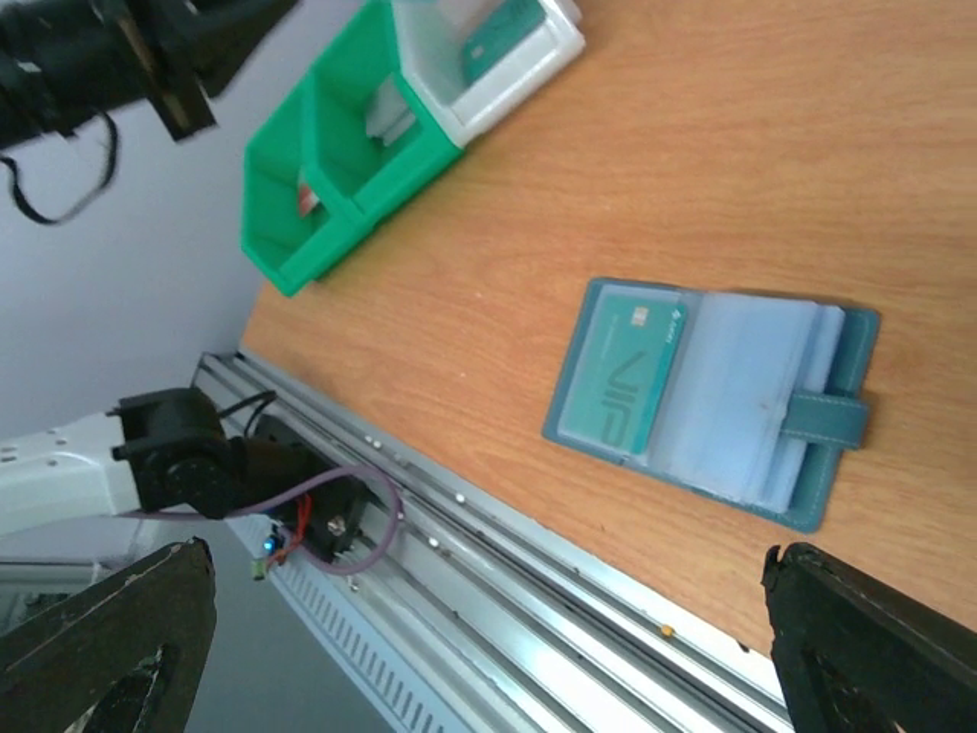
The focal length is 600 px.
the teal card at pixel (612, 403) ahead of fingertips along the tool axis (cm) ... 22.2
the teal card at pixel (612, 403) lateral side vs the fingertips ... right
